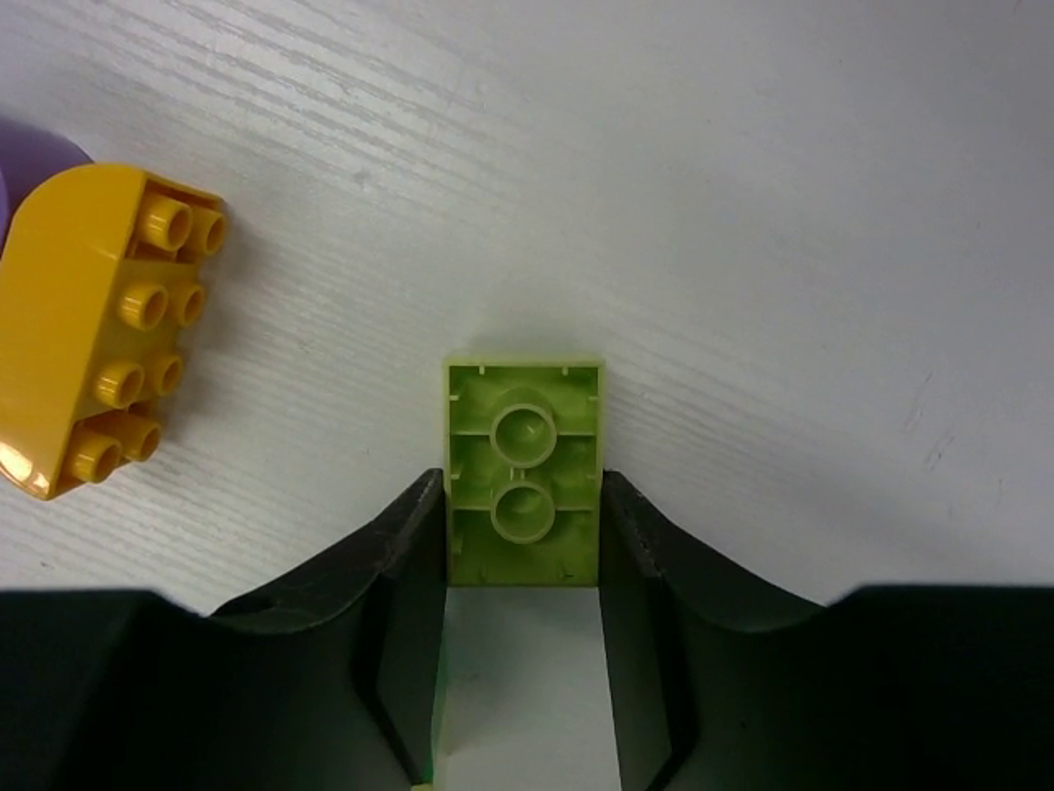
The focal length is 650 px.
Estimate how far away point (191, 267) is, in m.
0.14
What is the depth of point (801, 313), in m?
0.15
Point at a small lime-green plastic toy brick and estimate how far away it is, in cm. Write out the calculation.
Location: (524, 419)
Edge pixels: (524, 358), (524, 584)
Apparent span = 584 - 358 = 226 px
Real span ≈ 4.6 cm
Depth = focal length · real span / apparent span = 650 · 4.6 / 226 = 13.2 cm
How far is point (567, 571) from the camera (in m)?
0.13
